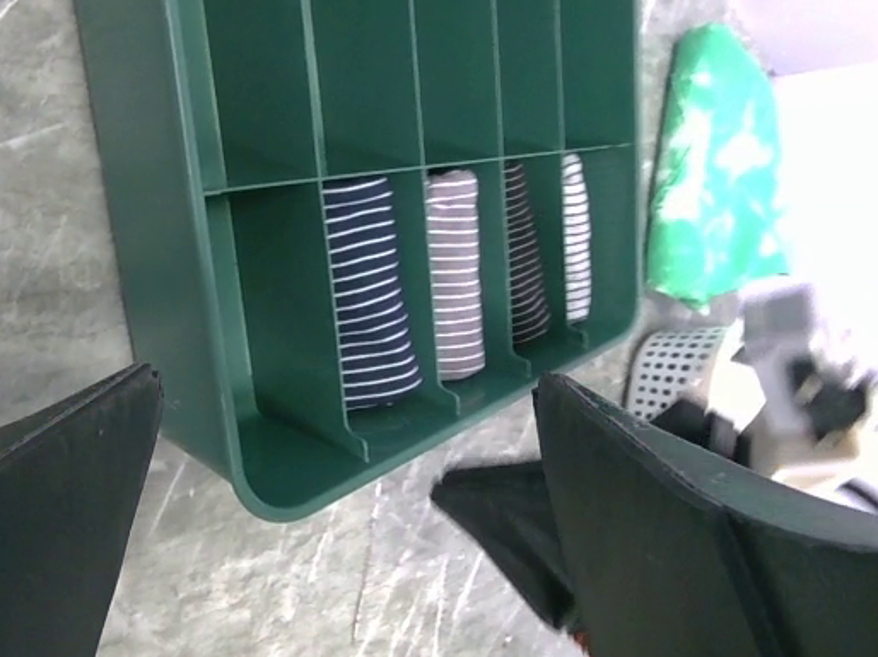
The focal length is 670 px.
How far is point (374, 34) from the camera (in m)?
0.294
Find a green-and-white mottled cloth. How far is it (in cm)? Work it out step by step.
Location: (714, 207)
Opposite edges: (717, 24), (717, 294)
Size in pixels = 294 − 24 = 270 px
Physical size ≈ 25.1 cm
Depth = focal length × physical size ÷ size in pixels = 670 × 25.1 ÷ 270 = 62.3 cm
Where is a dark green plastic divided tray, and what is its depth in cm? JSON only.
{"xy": [286, 43], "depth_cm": 25.0}
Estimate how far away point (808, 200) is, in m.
0.827
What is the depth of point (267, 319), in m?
0.298
